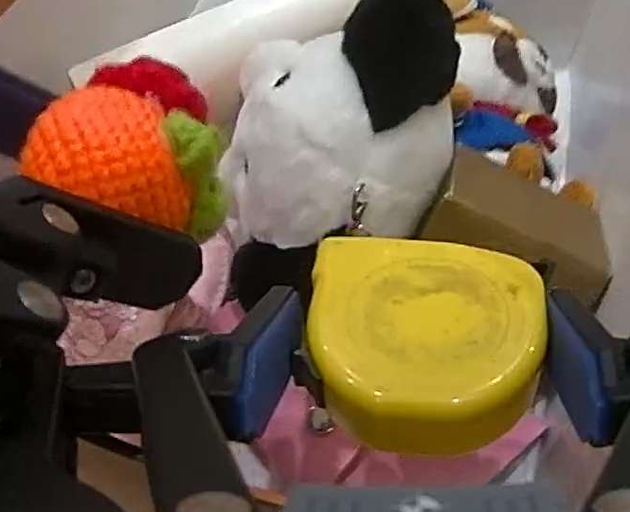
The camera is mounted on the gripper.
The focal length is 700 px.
**From the brown-and-white plush located at [502, 58], how far is the spot at [547, 253] (cm)? A rough figure will do. Spell it out.**
Eleven centimetres.

**From the brown carton located at [520, 228], how far is the spot at [161, 378] (cm)? A rough figure will do. Spell it out.**
Thirteen centimetres.

**From the yellow tape measure located at [425, 340], how far is the spot at [398, 291] (cm)? A rough figure will do. Spell it out.**
One centimetre.

**From the spot at [357, 301], how far is the white-and-black plush located at [340, 122] (cm)? A rough figure will do. Spell it out.**
Eight centimetres.

